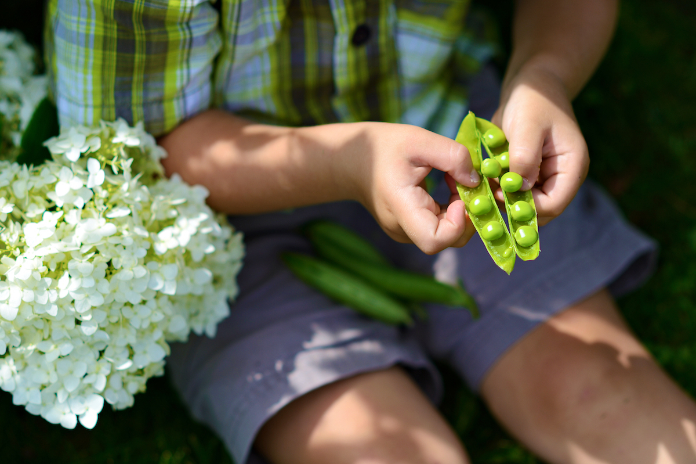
How far back from the lens is the gray shorts at (352, 342)? From where the picture was taken, the gray shorts at (352, 342) is about 38.6 cm away.
